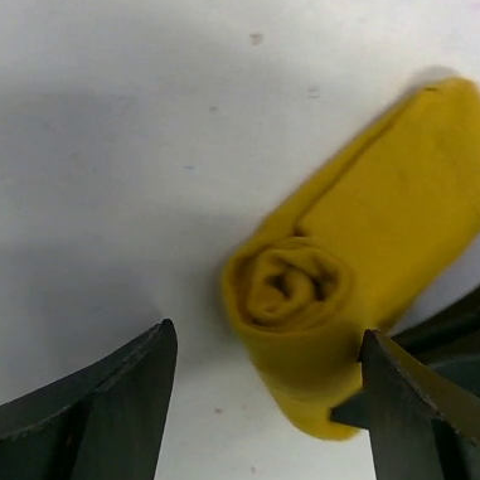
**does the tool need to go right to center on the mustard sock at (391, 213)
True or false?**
True.

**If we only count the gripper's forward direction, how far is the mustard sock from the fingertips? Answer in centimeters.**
5.6

